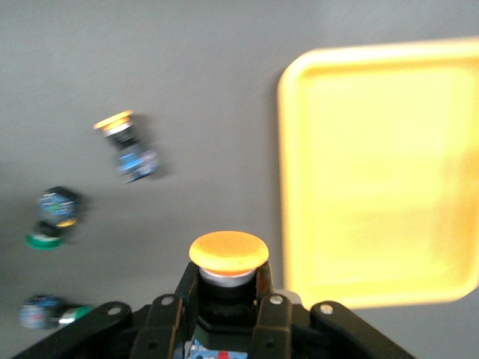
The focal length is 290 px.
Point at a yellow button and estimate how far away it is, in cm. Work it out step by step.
Location: (228, 253)
Endpoints: (188, 253), (269, 253)
Size in pixels = 269 - 188 = 81 px
True size ≈ 4.0 cm
Distance from the camera = focal length · true size / size in pixels = 290 · 4.0 / 81 = 14.3 cm
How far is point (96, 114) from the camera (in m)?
0.359
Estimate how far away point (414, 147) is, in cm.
37.1
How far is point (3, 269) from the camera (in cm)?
41.3
